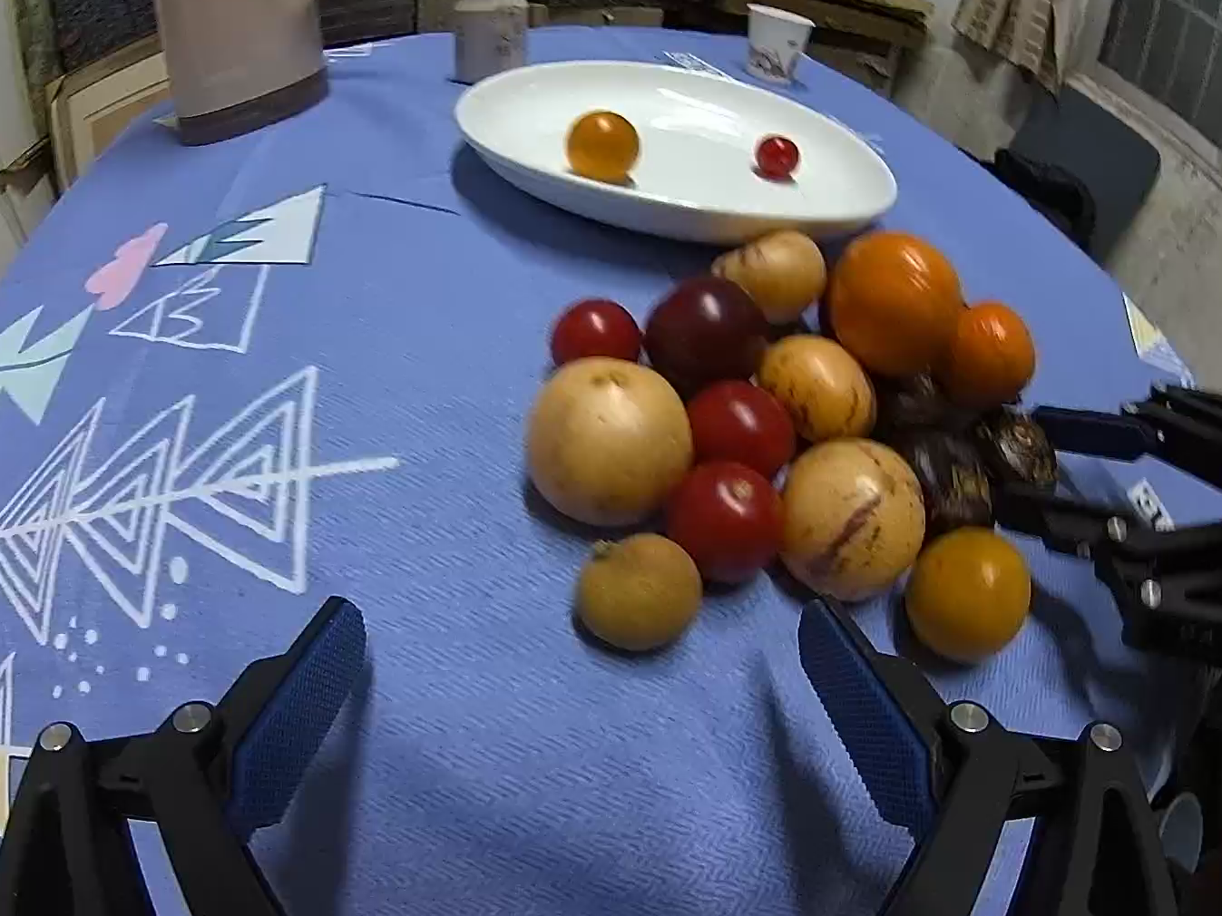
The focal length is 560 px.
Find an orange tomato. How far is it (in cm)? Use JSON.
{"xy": [601, 145], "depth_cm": 24.2}
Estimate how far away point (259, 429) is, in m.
0.167
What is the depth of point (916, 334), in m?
0.144
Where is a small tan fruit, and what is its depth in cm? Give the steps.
Position in the image: (640, 591)
Edges: (605, 644), (673, 542)
Size in the image = √((673 − 605)² + (644 − 542)²) = 123 px
Actual size ≈ 2.9 cm
Distance from the camera = focal length × actual size / size in the image = 560 × 2.9 / 123 = 13.2 cm
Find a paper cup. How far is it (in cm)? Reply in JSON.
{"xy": [775, 42], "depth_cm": 45.3}
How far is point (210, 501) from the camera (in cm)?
14.8
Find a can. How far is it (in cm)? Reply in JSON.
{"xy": [491, 33], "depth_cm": 36.4}
